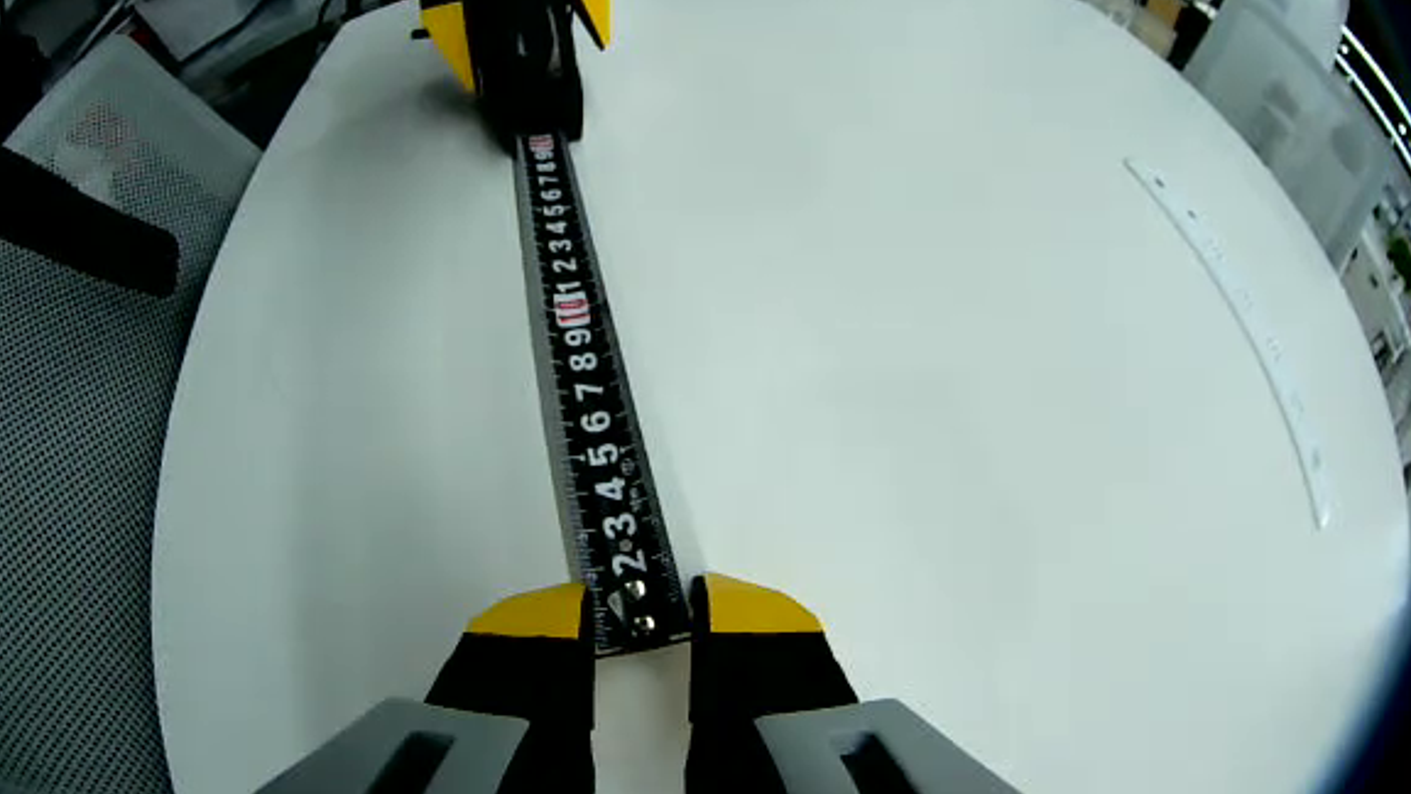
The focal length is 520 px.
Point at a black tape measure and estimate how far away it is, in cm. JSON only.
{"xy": [616, 528], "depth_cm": 12.6}
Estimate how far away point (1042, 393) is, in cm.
15.0
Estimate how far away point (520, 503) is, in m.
0.142
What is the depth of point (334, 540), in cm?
13.5
